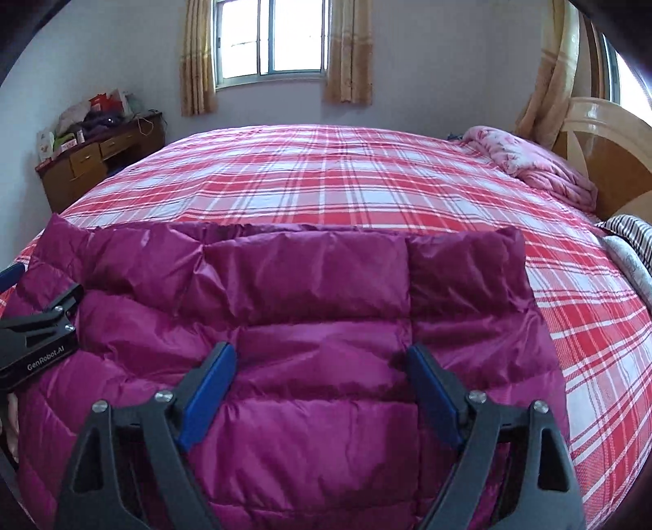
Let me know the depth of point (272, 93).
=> Its depth is about 161.4 cm.
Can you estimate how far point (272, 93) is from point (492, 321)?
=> 220.2 cm or so.
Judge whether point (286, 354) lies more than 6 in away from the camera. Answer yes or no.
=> No
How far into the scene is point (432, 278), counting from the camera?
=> 12.1 cm.
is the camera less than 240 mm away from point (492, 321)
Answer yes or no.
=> Yes
